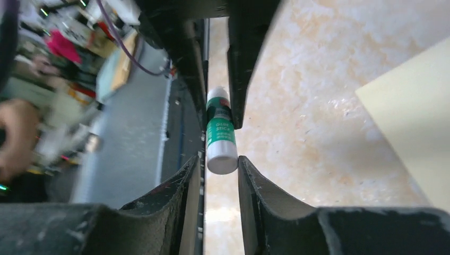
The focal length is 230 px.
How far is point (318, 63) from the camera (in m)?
0.308
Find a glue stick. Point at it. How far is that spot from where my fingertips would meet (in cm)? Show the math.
Where the fingertips would meet: at (219, 160), depth ≈ 14.9 cm
Glue stick: at (221, 139), depth ≈ 14.4 cm
Forward = object depth - fingertip depth = 14.4 - 14.9 = -0.5 cm
Right of the fingertips ≈ 0.1 cm
Down from the fingertips ≈ -1.4 cm
Straight-line distance = √(forward² + right² + down²) = √((-0.5)² + 0.1² + (-1.4)²) = 1.5 cm
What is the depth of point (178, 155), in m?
0.439
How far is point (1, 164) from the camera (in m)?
0.709
